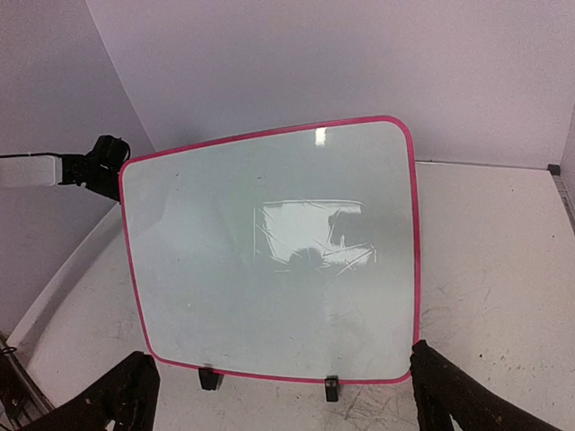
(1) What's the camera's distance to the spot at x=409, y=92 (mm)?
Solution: 544 millimetres.
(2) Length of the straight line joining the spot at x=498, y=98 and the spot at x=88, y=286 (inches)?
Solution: 37.1 inches.
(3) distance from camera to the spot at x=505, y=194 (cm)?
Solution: 46.7 centimetres.
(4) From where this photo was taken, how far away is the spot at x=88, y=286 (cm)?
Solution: 59.2 centimetres.
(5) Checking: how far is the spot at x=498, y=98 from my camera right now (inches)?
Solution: 18.3 inches.
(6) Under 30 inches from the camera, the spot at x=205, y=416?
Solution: Yep.
